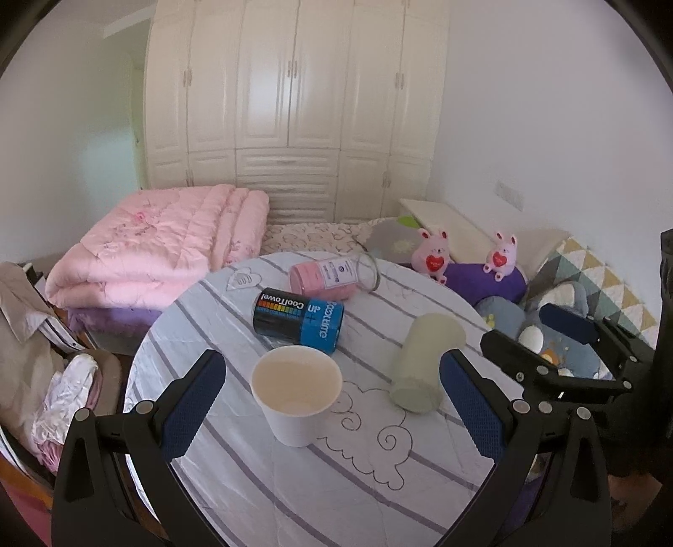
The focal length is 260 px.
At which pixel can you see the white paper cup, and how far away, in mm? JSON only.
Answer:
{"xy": [295, 396], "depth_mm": 182}

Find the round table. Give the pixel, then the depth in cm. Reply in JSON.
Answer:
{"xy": [261, 484], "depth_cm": 18.0}

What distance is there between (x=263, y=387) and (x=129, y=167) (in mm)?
3357

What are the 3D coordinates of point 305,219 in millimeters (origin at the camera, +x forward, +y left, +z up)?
(2051, 200, 459)

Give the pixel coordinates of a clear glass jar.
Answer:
(337, 276)

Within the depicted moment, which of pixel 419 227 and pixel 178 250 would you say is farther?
pixel 419 227

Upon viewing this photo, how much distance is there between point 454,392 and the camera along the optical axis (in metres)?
0.090

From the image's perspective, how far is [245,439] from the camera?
0.218 m

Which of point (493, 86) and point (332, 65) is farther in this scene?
point (332, 65)

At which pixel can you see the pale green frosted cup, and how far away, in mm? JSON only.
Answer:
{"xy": [425, 362], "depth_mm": 250}

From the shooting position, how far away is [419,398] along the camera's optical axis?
24.0 cm

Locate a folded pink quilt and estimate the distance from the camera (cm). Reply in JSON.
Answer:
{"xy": [160, 257], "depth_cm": 74.8}

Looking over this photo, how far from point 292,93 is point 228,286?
5.535 ft

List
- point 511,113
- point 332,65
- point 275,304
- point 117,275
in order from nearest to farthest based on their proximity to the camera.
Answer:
point 275,304, point 117,275, point 511,113, point 332,65

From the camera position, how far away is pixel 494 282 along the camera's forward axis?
0.763 metres

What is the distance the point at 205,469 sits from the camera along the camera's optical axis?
180 millimetres

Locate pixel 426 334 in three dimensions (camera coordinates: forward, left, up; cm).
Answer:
(27.9, -11.0, -6.6)

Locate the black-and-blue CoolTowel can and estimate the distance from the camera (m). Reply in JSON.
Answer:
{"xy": [300, 317], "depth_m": 0.303}

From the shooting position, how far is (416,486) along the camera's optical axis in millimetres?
184

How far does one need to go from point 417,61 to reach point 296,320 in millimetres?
2120

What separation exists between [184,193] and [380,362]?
1.412 m

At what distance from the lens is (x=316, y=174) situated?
73.10 inches

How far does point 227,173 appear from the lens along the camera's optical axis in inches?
68.67
